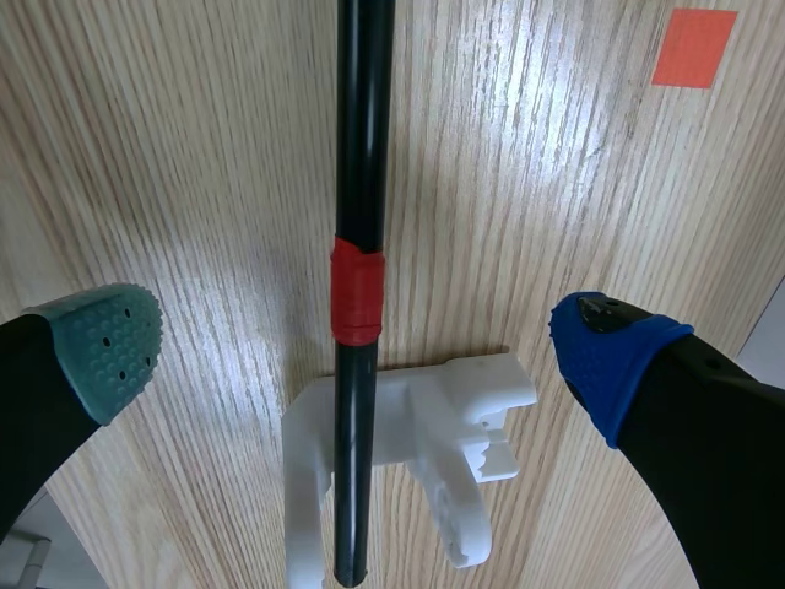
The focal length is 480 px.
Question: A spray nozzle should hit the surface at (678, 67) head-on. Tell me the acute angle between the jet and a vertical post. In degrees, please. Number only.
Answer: 1

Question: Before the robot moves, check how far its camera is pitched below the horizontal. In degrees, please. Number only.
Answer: 55

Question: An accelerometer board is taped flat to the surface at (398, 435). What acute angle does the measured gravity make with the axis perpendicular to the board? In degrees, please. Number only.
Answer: 49

